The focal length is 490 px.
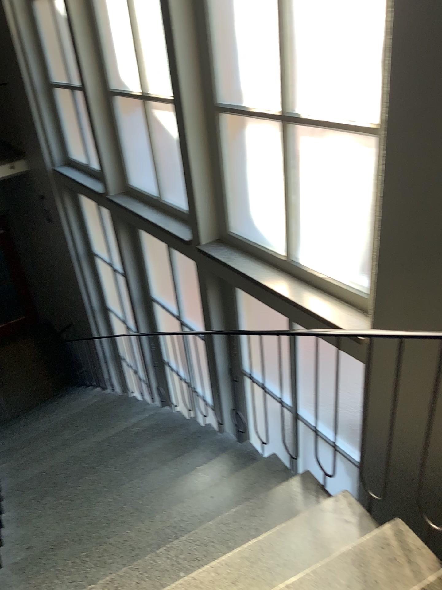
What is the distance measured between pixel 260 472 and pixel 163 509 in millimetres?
582

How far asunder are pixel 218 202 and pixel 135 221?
4.53 ft

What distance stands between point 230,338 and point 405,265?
2.01m

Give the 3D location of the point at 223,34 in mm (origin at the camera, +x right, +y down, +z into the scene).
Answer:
(8, -1468, 2785)

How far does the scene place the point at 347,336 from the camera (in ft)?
8.00

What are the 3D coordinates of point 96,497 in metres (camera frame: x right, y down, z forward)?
(-0.81, 1.33, 3.18)

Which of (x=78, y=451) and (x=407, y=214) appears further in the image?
(x=78, y=451)

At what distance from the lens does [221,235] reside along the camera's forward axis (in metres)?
3.42

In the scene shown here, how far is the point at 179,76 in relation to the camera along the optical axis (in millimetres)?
2975

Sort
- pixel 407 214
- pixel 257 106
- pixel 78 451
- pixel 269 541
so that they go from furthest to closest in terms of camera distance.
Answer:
1. pixel 78 451
2. pixel 257 106
3. pixel 269 541
4. pixel 407 214

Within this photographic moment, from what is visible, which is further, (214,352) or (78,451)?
(78,451)

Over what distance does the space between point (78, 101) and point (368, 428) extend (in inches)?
146

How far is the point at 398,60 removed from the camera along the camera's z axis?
1640 millimetres

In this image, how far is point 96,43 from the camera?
4113 millimetres

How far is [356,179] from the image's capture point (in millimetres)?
2287

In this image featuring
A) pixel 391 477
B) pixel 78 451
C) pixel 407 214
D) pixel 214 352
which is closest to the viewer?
pixel 407 214

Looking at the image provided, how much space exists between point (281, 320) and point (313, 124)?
57.7 inches

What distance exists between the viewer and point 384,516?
2416mm

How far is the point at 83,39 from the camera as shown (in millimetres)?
4102

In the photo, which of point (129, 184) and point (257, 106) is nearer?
point (257, 106)

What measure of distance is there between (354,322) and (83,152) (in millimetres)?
3347

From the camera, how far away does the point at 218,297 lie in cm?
375

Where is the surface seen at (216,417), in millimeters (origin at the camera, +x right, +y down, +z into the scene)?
(-45, 1010, 4004)
